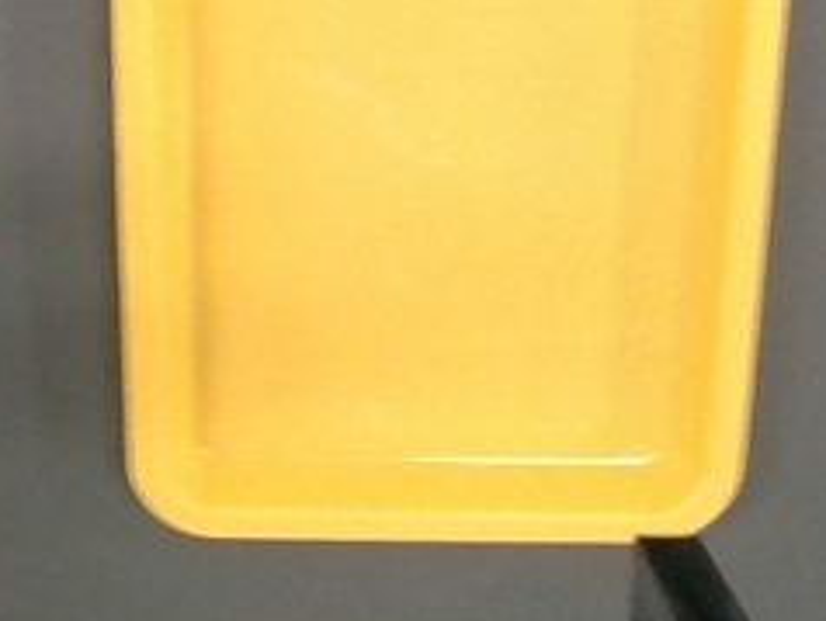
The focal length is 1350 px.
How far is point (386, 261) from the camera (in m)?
0.583
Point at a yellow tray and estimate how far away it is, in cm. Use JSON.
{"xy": [449, 12], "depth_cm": 55.5}
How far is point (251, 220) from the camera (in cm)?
58.0
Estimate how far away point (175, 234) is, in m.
0.569
